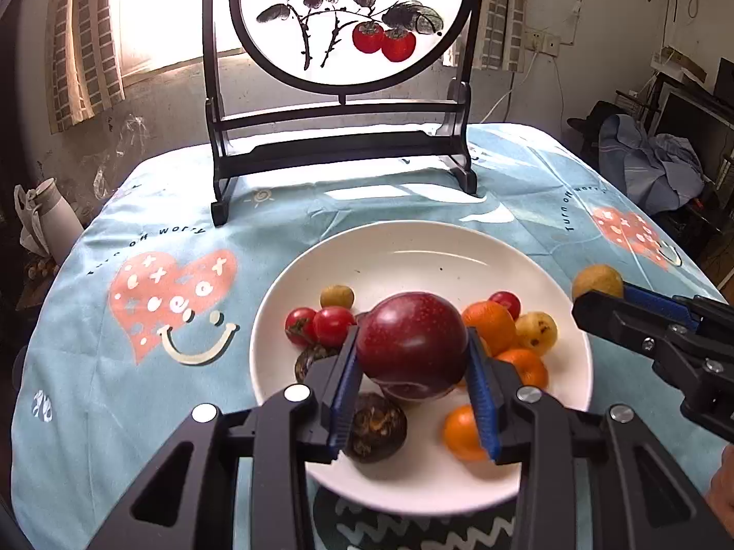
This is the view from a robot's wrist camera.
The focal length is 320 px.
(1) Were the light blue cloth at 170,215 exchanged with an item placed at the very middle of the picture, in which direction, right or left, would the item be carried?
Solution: left
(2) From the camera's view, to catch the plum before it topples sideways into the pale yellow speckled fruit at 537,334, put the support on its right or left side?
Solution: right
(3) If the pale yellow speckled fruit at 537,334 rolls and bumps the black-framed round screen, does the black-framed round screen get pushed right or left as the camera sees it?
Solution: left
